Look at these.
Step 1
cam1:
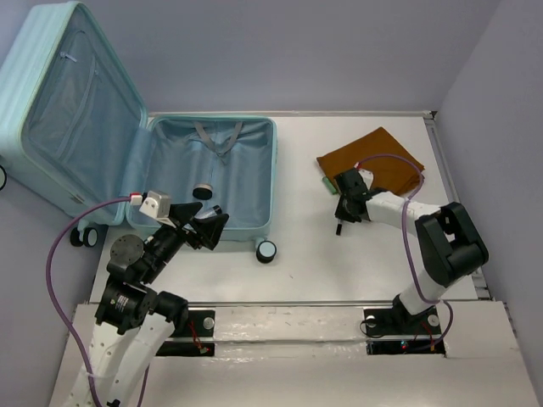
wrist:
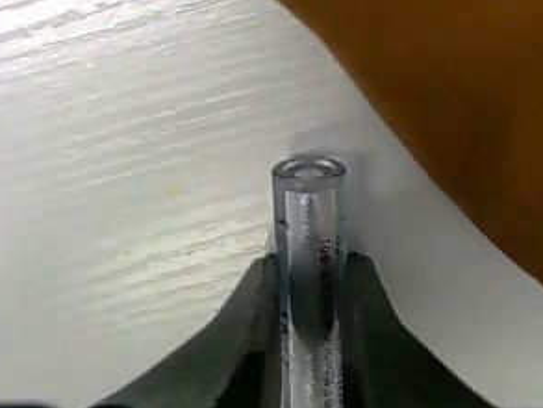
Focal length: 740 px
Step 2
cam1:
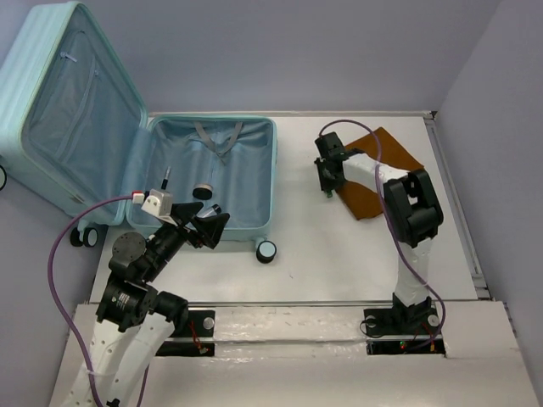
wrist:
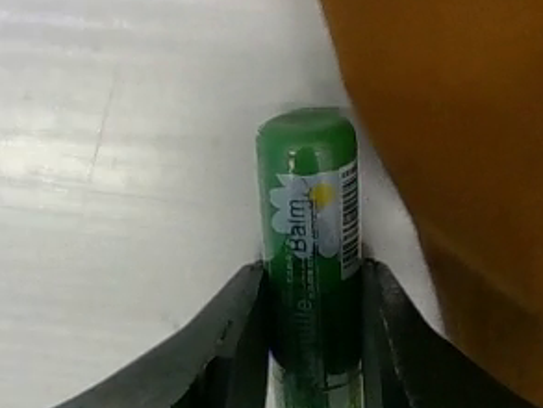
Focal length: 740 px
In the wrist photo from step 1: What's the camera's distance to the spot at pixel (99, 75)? 5.8 inches.
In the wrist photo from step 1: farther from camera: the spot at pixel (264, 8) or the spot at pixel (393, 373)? The spot at pixel (264, 8).
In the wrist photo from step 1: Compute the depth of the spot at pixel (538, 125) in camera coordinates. 4.5 inches.
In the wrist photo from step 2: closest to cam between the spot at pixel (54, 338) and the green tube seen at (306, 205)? The green tube seen at (306, 205).
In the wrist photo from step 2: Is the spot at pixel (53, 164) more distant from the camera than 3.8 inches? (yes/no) Yes.
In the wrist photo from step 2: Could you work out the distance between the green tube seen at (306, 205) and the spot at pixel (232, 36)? 1.4 inches.
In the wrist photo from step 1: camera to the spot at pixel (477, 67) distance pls 4.5 inches.
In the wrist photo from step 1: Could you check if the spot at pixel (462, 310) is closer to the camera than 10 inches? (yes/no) Yes.
